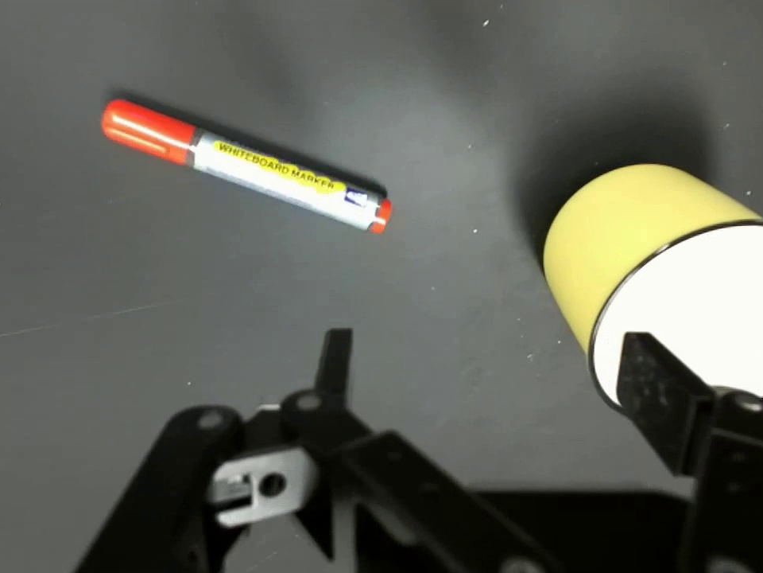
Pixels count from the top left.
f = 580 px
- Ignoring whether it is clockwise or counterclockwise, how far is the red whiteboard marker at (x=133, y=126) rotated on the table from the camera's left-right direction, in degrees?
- 22 degrees.
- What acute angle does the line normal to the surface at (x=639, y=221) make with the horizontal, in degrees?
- 5 degrees.
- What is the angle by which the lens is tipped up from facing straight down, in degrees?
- 31 degrees.
